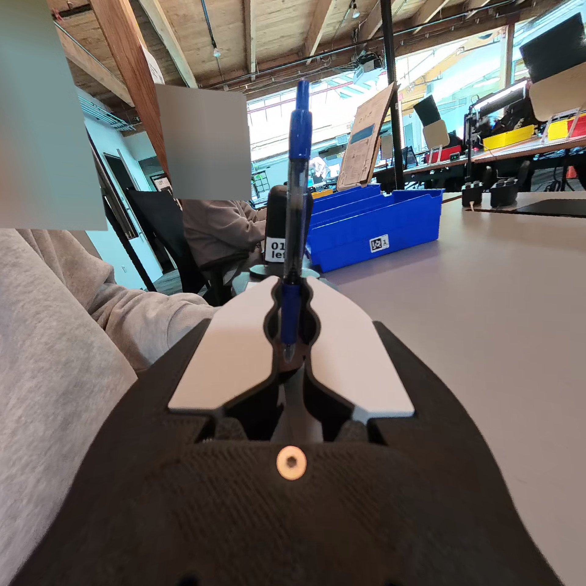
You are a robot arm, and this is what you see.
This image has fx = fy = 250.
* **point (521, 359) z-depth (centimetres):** 21.7
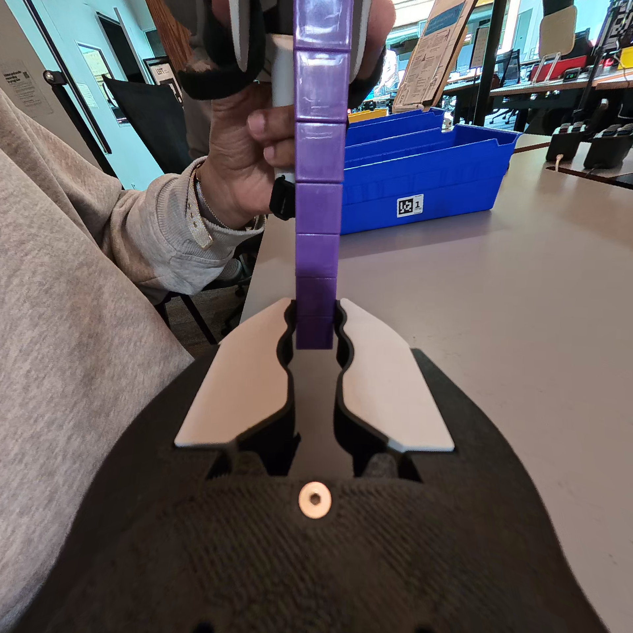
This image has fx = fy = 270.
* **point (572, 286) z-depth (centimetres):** 26.2
